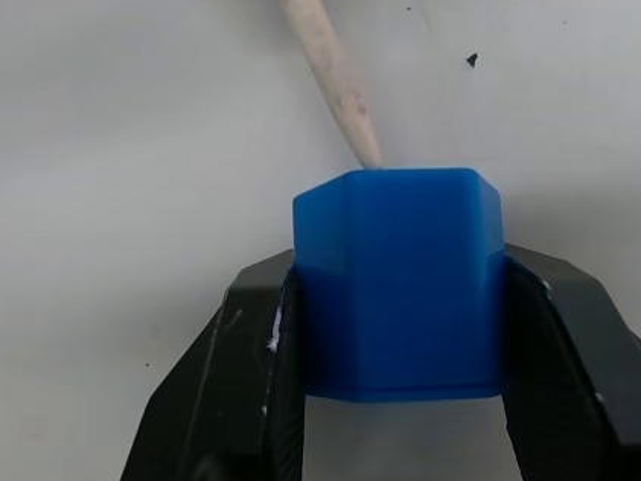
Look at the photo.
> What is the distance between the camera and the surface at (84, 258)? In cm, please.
Close to 10.6 cm.
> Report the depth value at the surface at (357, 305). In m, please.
Maybe 0.077 m.
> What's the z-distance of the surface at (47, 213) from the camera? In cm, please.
Depth: 10.8 cm.
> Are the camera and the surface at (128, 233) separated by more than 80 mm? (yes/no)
yes
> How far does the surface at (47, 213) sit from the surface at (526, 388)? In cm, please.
Somewhere around 8.5 cm.
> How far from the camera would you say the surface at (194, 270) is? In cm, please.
Its depth is about 10.3 cm.
